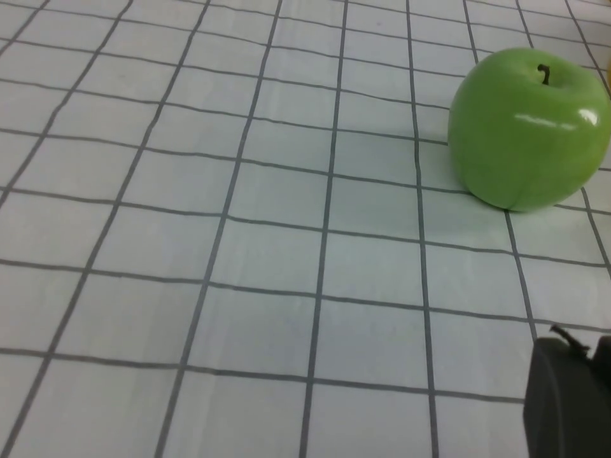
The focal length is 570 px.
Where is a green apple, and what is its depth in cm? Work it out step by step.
Location: (529, 113)
Opposite edges: (452, 103), (602, 159)
Apparent size = √((602 − 452)² + (159 − 103)²) = 160 px
Real size ≈ 7.7 cm
Depth = focal length × real size ÷ apparent size = 570 × 7.7 ÷ 160 = 27.4 cm
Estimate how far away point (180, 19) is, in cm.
38.4
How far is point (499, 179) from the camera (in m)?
0.284
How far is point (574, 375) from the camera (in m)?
0.098
